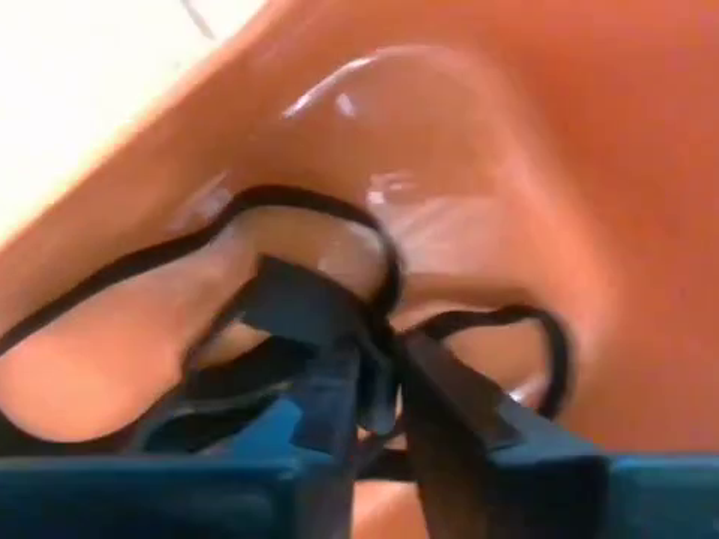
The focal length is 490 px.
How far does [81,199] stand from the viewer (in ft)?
0.46

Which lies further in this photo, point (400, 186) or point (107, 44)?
point (400, 186)

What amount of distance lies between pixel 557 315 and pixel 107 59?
0.547 ft

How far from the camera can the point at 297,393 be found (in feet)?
0.24

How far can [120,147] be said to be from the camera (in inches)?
5.32

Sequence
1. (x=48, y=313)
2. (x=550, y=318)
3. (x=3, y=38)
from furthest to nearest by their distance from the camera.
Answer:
(x=550, y=318), (x=48, y=313), (x=3, y=38)

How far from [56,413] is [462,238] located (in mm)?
152

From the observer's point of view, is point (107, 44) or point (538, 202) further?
point (538, 202)

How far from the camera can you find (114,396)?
0.17m

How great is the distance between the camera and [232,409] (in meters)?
0.15

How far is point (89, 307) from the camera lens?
15.0cm

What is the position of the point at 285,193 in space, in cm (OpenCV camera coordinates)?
(-2.3, -2.3, 14.7)

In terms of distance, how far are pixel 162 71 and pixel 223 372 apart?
0.304ft

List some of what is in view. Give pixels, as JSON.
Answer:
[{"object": "black rubber band", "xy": [301, 306]}]

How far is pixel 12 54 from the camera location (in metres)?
0.12

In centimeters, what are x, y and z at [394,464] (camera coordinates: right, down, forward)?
(1.3, 7.2, 18.0)

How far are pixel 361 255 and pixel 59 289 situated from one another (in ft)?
0.31

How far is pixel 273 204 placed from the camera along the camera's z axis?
0.15 m
